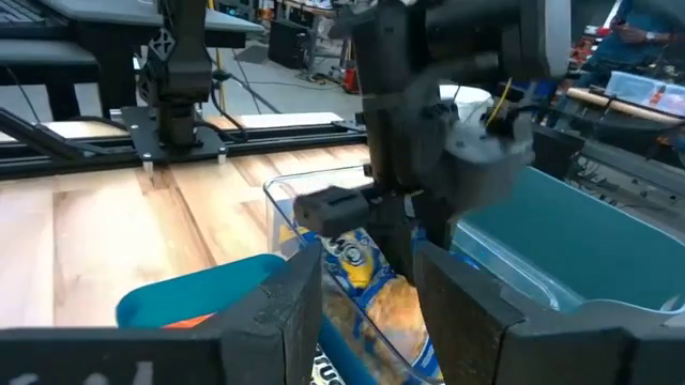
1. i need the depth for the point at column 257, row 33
947 millimetres or so.
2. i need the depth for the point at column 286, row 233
298 millimetres or so.
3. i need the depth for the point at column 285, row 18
4131 millimetres or so.
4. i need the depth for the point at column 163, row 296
254 millimetres or so.
